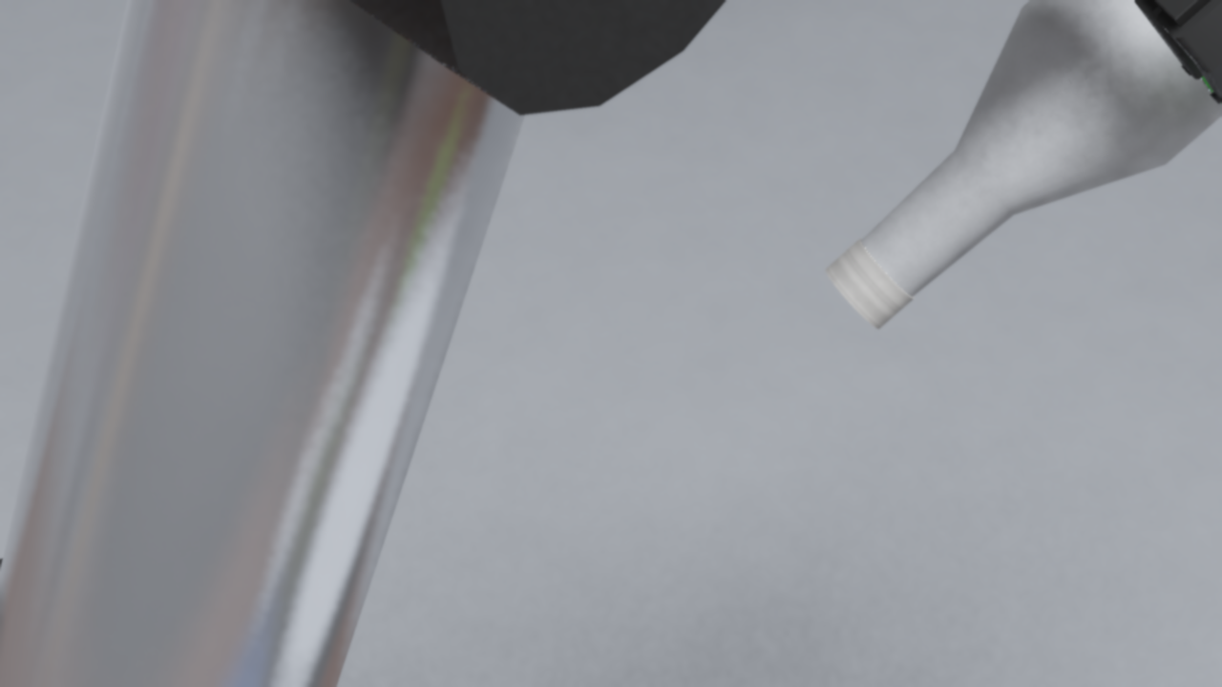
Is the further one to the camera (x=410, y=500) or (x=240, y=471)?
(x=410, y=500)

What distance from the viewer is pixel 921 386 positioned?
1.955 meters

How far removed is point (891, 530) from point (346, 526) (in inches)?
57.94

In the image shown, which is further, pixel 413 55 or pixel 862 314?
pixel 862 314

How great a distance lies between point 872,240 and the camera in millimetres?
734

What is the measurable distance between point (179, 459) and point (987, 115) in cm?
41.3

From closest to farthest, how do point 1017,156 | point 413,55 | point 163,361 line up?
point 413,55 → point 163,361 → point 1017,156

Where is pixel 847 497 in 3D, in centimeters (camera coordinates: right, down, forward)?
(21.7, 14.1, 185.3)

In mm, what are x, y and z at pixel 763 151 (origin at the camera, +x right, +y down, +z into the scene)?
(165, -208, 2187)

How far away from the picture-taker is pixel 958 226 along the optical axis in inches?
28.43

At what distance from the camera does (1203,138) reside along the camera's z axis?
2.239 meters

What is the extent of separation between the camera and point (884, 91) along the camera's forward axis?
2.270 m

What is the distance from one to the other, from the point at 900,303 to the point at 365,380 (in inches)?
15.37

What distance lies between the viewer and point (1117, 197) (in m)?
2.164

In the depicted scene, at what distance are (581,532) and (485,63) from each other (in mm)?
1504

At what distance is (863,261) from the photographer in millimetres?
731

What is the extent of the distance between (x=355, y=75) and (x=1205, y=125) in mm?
443

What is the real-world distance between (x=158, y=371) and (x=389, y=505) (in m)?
0.061

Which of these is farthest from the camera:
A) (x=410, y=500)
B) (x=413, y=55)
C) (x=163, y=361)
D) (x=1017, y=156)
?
(x=410, y=500)

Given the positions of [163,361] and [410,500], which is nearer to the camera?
[163,361]

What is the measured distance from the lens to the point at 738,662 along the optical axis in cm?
172.0

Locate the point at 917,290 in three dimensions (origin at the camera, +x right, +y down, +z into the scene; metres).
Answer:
(0.112, -0.019, 0.737)

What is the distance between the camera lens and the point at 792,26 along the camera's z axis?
2.345m
